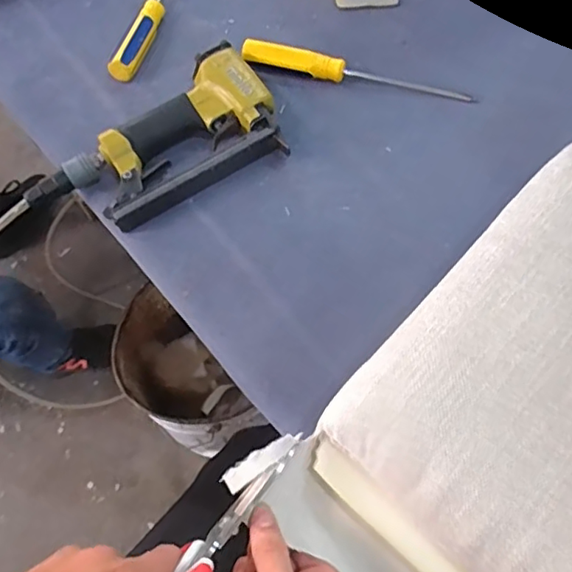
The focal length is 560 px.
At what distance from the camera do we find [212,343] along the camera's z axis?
1.579ft

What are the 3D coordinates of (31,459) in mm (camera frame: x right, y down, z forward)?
(-558, 381, 1234)

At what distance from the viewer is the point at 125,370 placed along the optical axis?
96.0 cm

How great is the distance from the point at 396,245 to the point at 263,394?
176 millimetres

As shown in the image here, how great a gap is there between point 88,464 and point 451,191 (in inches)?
40.71

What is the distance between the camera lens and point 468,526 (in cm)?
34.0

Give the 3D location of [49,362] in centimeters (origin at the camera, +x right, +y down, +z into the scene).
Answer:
(-48.1, 15.5, 114.6)

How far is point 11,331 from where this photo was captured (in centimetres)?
89.0

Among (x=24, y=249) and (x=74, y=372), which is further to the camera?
(x=24, y=249)

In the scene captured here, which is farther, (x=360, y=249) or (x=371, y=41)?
(x=371, y=41)

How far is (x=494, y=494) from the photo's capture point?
0.339 m

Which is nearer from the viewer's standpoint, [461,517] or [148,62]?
[461,517]

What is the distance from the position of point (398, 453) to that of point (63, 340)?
895 mm

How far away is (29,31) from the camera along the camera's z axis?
694 mm

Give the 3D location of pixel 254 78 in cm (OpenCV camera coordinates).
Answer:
(-3.2, -21.1, 57.1)

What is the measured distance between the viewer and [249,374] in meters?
0.464

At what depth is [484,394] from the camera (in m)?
0.363

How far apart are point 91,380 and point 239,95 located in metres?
0.960

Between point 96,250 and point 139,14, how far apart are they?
2.912 ft

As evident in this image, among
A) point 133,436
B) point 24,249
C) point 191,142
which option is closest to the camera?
point 191,142

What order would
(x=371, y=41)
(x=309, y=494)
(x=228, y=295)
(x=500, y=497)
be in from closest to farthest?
1. (x=500, y=497)
2. (x=309, y=494)
3. (x=228, y=295)
4. (x=371, y=41)

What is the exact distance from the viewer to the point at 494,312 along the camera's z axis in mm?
391

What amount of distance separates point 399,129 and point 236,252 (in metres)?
0.214
